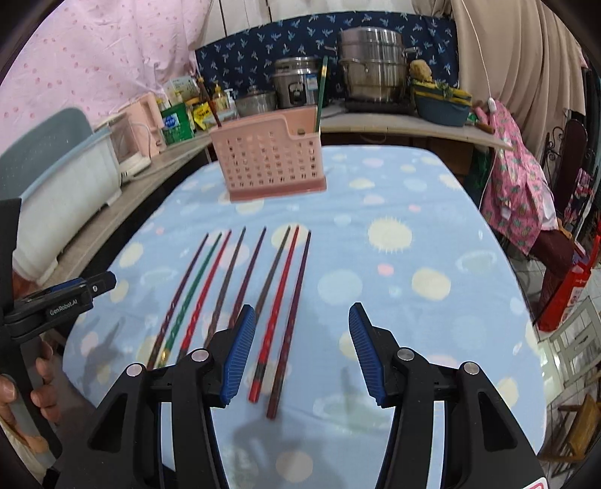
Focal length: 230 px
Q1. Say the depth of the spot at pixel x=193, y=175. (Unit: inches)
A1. About 23.6in from the camera.

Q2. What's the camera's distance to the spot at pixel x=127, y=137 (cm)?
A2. 55.6cm from the camera.

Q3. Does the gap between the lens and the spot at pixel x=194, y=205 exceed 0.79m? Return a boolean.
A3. False

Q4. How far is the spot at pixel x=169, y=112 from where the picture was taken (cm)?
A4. Close to 66.3cm.

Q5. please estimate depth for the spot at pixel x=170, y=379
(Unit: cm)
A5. Its depth is about 6.5cm.

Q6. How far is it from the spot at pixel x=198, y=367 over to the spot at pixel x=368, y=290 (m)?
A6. Around 0.205m.

